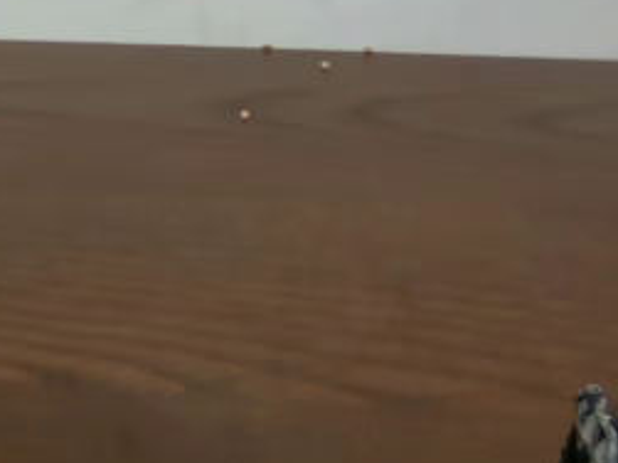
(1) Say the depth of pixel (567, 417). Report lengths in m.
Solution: About 0.330 metres.
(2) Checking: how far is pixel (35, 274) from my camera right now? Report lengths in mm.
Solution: About 368 millimetres.
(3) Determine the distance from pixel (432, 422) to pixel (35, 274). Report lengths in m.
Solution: About 0.189 metres.
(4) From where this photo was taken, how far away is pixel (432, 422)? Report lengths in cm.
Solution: About 32.0 centimetres.
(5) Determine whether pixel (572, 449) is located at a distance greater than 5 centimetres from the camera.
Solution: Yes.
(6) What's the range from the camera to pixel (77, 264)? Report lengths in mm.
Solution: About 378 millimetres.
